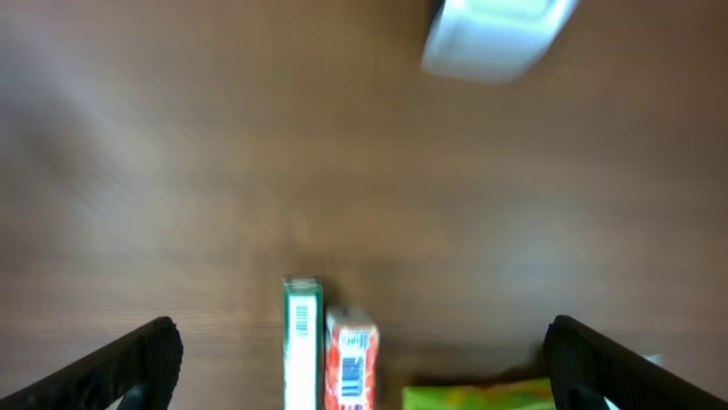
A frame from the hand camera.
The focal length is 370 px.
The separation between the fingertips and the red-and-white packet at (353,334) measures 123 millimetres.
